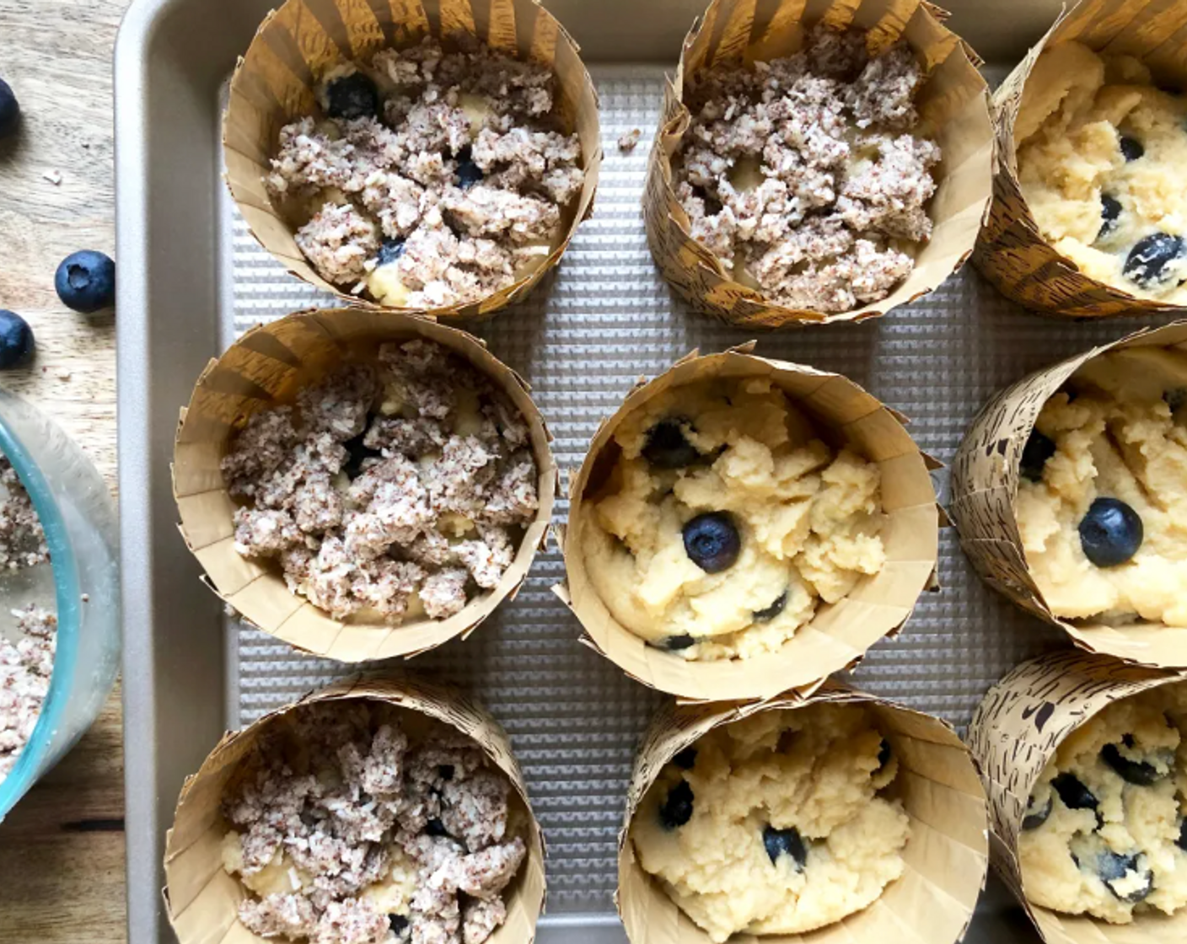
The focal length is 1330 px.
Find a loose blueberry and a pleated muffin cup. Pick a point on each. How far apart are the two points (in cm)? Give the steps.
Loose blueberry: at (1110, 532), depth ~ 27.1 cm
Pleated muffin cup: at (828, 622), depth ~ 26.8 cm
Difference across the image ~ 6.1 cm
Depth difference = 27.1 - 26.8 = 0.3 cm
Total distance = sqrt(difference across the image**2 + depth difference**2) = sqrt(6.1**2 + 0.3**2) = 6.1 cm
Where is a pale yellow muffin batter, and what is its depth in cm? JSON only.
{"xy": [736, 506], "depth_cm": 26.8}
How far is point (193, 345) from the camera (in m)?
0.28
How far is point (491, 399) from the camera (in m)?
0.27
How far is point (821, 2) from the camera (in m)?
0.26
